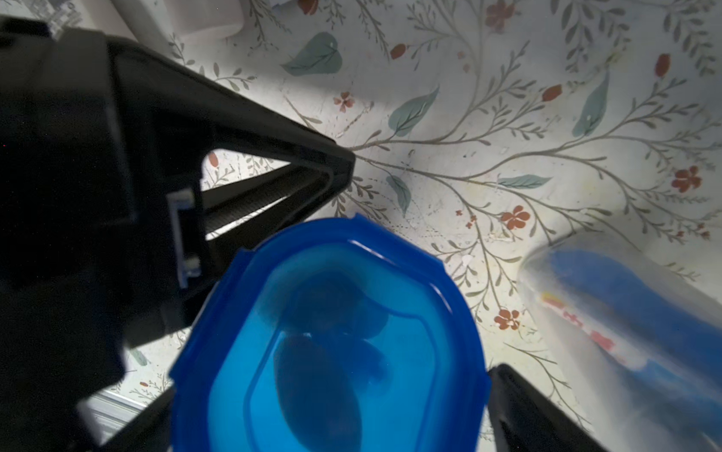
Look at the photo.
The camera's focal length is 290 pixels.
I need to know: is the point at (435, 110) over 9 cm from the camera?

Yes.

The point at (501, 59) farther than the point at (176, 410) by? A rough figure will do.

About 8 cm.

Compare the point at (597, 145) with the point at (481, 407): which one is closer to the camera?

The point at (481, 407).

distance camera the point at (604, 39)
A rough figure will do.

About 15 cm.

